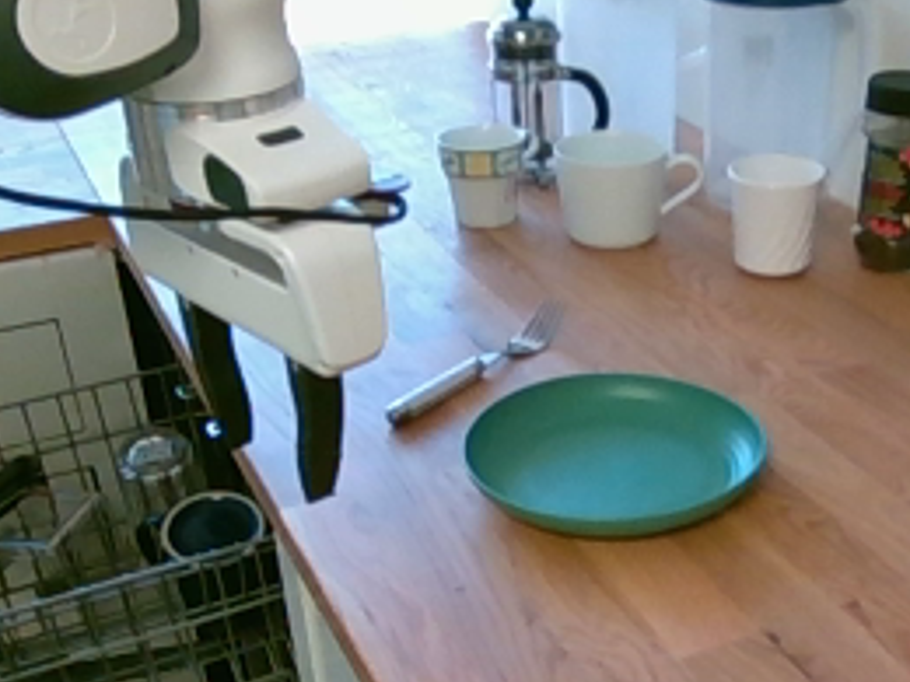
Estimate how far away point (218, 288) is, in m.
0.706
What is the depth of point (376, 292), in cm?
65.8
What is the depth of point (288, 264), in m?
0.629
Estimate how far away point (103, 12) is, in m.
0.554
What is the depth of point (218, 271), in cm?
69.8
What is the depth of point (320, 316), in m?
0.640
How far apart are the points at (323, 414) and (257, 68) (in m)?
0.177
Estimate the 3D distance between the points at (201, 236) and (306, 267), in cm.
10.8
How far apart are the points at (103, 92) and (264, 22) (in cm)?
9.4
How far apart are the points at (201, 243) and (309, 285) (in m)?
0.109
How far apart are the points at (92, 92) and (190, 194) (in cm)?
8.3
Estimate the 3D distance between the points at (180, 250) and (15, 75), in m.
0.181
